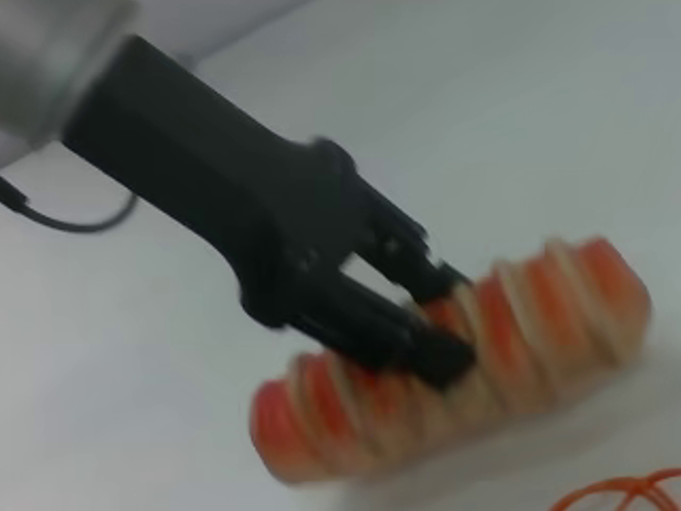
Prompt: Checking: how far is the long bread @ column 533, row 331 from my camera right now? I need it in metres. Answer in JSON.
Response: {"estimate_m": 0.428}

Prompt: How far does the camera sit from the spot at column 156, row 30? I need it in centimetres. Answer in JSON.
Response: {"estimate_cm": 89.2}

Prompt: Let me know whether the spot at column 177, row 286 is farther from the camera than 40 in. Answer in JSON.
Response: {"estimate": false}

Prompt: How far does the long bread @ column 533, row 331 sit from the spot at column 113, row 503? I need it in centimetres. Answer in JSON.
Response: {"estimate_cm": 20.2}

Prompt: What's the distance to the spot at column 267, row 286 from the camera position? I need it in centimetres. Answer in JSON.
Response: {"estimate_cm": 38.9}

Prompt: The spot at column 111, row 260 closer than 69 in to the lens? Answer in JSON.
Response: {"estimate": true}

